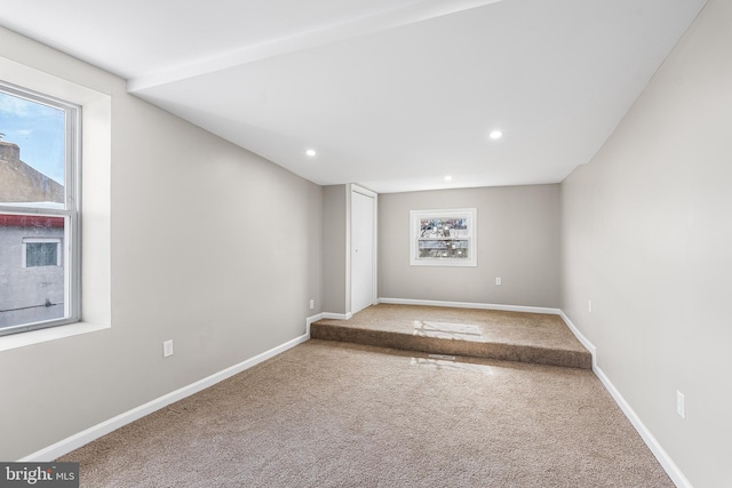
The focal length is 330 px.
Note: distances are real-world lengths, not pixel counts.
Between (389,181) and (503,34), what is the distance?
3197mm

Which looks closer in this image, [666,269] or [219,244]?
[666,269]

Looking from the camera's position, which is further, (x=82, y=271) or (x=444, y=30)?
(x=82, y=271)

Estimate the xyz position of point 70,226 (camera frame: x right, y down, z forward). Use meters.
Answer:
(-1.96, -0.11, 2.20)

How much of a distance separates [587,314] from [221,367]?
3.67 metres

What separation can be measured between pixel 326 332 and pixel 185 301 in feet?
6.70

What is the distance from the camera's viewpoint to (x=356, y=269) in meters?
5.13

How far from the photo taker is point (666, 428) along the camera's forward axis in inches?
72.2

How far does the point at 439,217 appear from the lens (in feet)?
18.6

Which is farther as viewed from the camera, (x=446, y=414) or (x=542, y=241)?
(x=542, y=241)

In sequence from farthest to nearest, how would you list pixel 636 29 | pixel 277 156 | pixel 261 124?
1. pixel 277 156
2. pixel 261 124
3. pixel 636 29

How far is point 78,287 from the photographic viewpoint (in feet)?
7.38

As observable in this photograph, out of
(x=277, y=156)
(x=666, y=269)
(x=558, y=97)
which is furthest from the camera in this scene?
(x=277, y=156)

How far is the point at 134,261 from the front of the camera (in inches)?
90.7

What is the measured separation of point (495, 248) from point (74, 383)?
515 cm

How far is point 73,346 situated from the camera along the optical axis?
6.53ft

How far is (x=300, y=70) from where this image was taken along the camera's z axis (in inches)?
74.6

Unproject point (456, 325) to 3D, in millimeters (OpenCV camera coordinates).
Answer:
(1202, 1074, 4398)

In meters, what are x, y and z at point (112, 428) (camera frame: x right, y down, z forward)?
(-1.65, 1.20, 2.17)

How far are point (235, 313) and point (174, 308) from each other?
662 mm

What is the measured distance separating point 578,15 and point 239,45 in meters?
1.65

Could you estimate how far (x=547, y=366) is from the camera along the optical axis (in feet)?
11.2

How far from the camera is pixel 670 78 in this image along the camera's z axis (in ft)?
5.66
